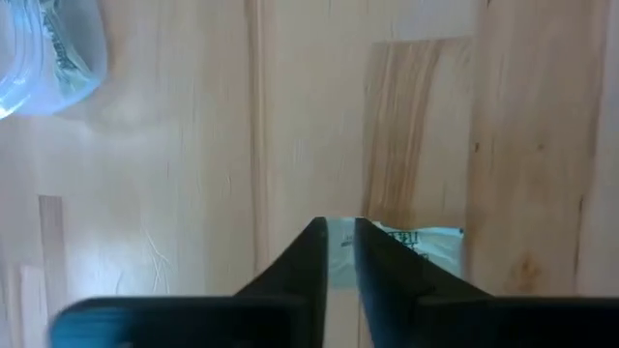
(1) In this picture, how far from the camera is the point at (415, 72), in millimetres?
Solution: Looking through the camera, the point at (415, 72) is about 130mm away.
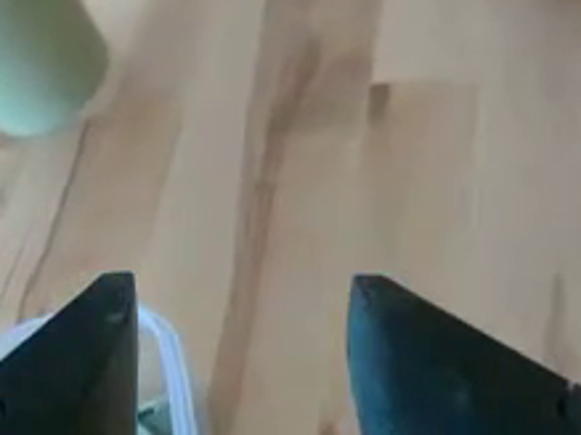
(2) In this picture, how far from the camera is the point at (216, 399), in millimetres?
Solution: Looking through the camera, the point at (216, 399) is about 314mm away.
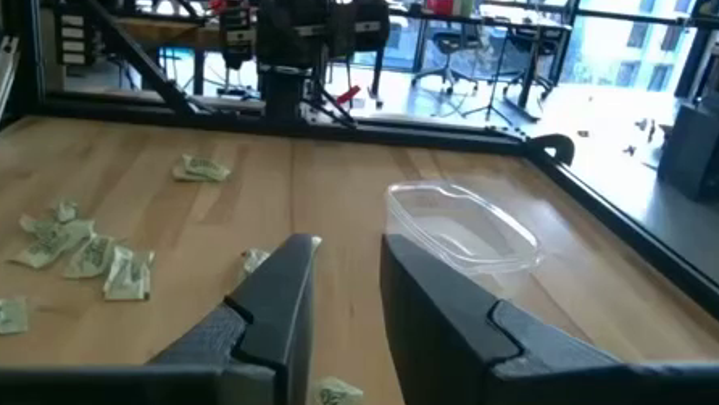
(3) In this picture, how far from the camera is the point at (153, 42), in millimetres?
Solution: Looking through the camera, the point at (153, 42) is about 1592mm away.
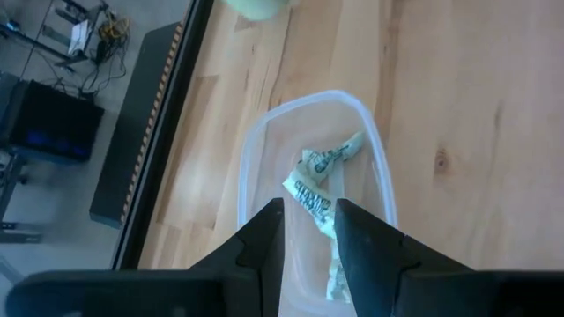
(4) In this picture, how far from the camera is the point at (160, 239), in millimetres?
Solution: Looking through the camera, the point at (160, 239) is about 298mm away.
